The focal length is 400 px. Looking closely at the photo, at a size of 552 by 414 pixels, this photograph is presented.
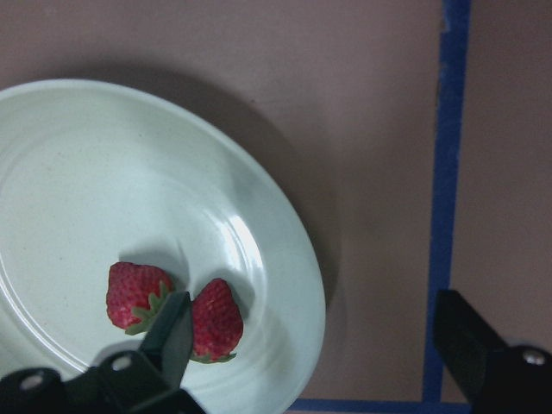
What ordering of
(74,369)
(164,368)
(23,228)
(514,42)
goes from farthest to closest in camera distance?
1. (74,369)
2. (23,228)
3. (514,42)
4. (164,368)

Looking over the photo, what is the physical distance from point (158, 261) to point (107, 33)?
10.5 centimetres

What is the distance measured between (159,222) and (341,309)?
100 millimetres

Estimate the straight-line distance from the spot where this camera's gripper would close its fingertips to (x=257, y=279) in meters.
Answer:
0.045

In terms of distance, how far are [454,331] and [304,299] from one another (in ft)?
0.262

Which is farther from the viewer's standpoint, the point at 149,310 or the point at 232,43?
the point at 149,310

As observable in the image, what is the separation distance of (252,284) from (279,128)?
7.8 centimetres

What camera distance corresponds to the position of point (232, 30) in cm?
15.6

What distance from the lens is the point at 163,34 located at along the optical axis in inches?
6.30

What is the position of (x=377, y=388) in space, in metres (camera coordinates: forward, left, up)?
(0.224, -0.053, -0.102)

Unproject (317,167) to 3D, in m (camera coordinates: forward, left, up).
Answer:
(0.174, -0.015, 0.016)

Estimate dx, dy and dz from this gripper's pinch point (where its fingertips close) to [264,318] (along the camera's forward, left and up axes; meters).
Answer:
(0.047, 0.021, -0.019)

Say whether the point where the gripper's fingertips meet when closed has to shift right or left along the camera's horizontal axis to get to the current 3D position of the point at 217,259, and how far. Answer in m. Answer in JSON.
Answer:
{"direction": "left", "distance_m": 0.043}

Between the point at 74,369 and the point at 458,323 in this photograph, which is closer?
the point at 458,323

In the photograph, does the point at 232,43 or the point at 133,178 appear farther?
the point at 133,178

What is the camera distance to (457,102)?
15.7 centimetres

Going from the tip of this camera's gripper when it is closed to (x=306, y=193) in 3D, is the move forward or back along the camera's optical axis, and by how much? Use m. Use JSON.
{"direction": "forward", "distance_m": 0.021}

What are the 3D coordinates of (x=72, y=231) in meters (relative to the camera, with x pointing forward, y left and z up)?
(0.201, 0.105, -0.013)

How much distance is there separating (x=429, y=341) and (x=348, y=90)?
133mm

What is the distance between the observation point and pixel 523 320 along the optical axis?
0.639 ft

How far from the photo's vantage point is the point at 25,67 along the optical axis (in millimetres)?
175

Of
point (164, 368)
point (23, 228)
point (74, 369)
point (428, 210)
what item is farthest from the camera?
point (74, 369)

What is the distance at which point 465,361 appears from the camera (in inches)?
4.68

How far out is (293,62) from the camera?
0.158 meters

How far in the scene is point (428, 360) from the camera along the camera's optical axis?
209 mm

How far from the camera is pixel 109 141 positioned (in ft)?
0.582

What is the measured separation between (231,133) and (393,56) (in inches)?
2.82
